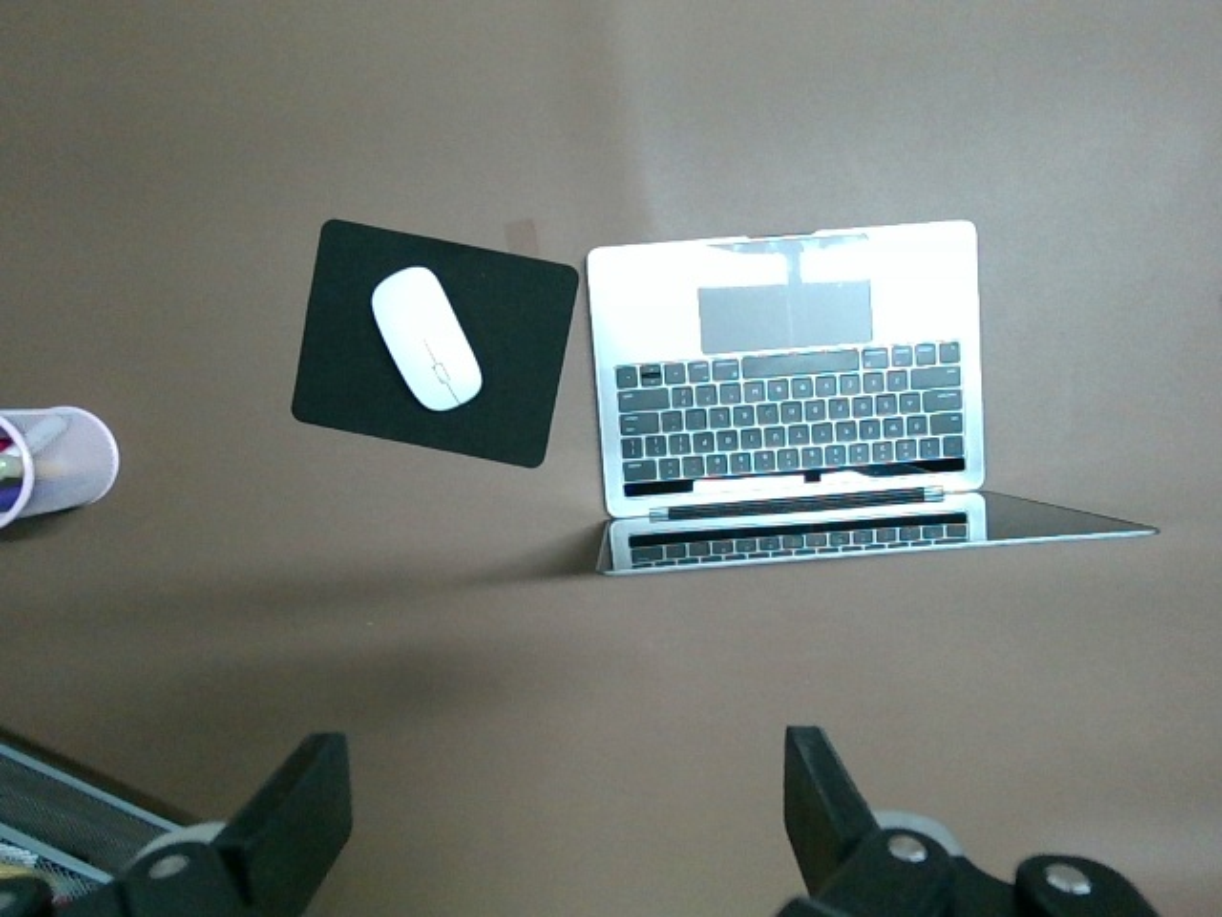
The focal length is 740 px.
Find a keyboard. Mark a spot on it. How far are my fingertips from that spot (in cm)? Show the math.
Where the fingertips would meet: pixel (570, 746), depth ≈ 16.4 cm
Keyboard: pixel (850, 405), depth ≈ 58.2 cm
Forward = object depth - fingertip depth = 58.2 - 16.4 = 41.8 cm
Right of the fingertips ≈ 19.4 cm
Down from the fingertips ≈ -11.0 cm
Straight-line distance = √(forward² + right² + down²) = √(41.8² + 19.4² + (-11.0)²) = 47.4 cm
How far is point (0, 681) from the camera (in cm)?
61.0
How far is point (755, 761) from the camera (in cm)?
61.2
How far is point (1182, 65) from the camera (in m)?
0.565
